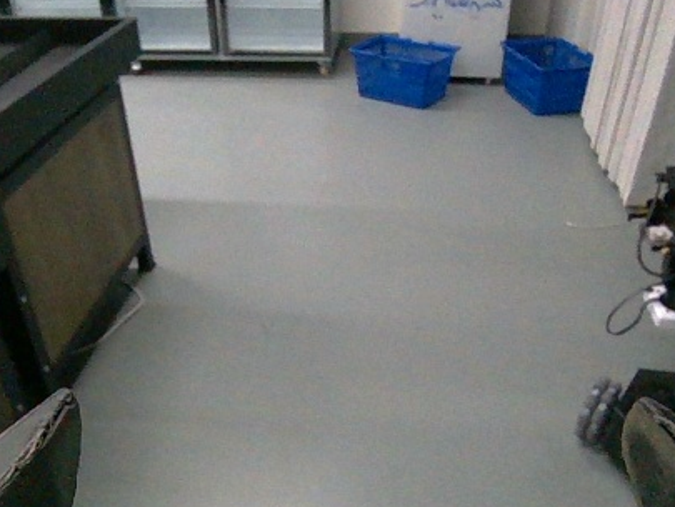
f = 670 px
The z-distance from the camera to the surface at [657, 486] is 9.4 cm.
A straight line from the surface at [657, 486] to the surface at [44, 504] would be 8.3 cm long.
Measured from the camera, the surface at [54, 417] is 8.7 cm away.
